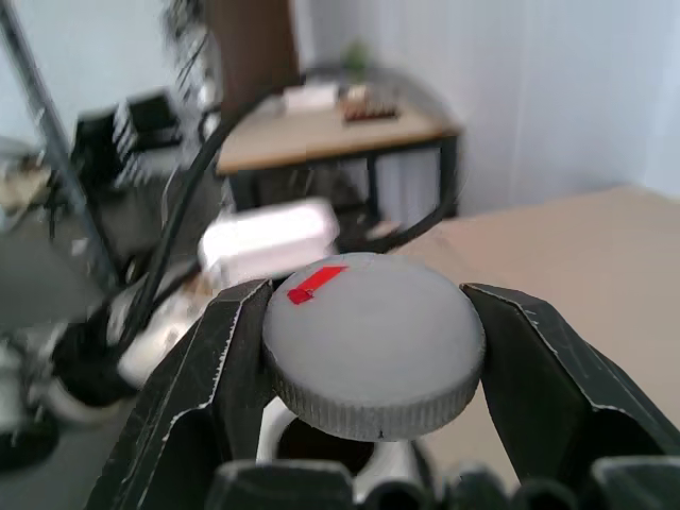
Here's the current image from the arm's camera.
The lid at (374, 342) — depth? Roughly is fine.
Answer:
In camera coordinates, the lid at (374, 342) has a depth of 9 cm.
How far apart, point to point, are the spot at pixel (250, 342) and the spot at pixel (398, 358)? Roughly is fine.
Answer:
The direct distance between the spot at pixel (250, 342) and the spot at pixel (398, 358) works out to 3 cm.
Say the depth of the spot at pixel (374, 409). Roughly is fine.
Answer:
Looking through the camera, the spot at pixel (374, 409) is about 7 cm away.
